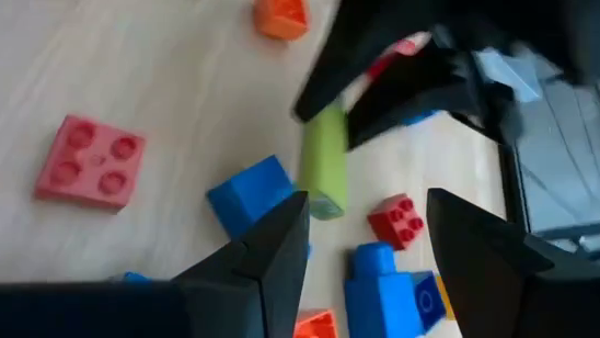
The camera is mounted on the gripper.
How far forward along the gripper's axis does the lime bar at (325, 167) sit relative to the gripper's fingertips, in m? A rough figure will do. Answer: About 0.04 meters.
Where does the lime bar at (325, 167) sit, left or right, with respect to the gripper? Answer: Left, no doubt.
